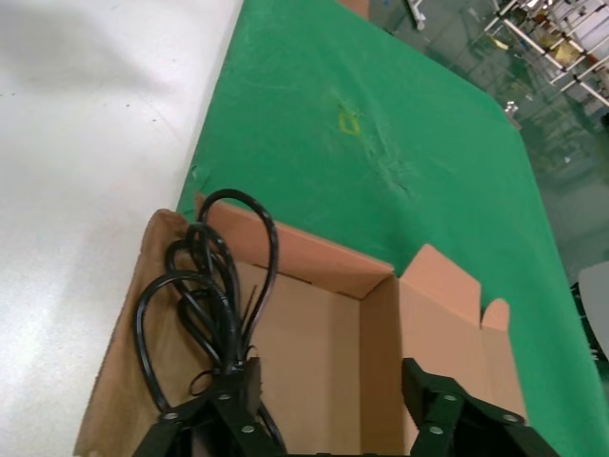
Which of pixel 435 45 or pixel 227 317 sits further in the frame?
pixel 435 45

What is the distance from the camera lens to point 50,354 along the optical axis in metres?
0.24

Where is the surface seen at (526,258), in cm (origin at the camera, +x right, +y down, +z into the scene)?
(33.1, 4.2, 55.6)

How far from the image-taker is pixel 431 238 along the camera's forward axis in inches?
18.34

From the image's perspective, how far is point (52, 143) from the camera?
0.30 m

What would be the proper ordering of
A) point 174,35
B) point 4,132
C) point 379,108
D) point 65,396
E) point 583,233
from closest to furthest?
1. point 65,396
2. point 4,132
3. point 174,35
4. point 379,108
5. point 583,233

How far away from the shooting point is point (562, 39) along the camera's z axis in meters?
3.52

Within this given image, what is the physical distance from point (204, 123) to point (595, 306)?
2.03 m

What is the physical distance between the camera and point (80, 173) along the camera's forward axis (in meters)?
0.30

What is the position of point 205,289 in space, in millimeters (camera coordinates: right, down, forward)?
(-75, 43, 274)

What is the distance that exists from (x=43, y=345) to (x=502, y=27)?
461.5 centimetres

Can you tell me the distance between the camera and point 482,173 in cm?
60.7

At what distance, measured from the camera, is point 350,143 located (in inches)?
18.54

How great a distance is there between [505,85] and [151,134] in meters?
3.59

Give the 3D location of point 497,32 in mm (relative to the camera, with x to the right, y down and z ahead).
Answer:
(1871, -1943, 3618)

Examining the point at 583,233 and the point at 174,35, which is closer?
the point at 174,35

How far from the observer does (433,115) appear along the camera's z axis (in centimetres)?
61.1

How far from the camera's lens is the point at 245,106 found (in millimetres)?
415

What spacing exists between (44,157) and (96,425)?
210mm

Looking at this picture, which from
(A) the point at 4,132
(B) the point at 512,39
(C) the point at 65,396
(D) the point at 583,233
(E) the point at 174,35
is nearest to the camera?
(C) the point at 65,396

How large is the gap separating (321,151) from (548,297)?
0.40 m

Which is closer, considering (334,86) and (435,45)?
(334,86)

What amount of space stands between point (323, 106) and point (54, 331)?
1.237ft
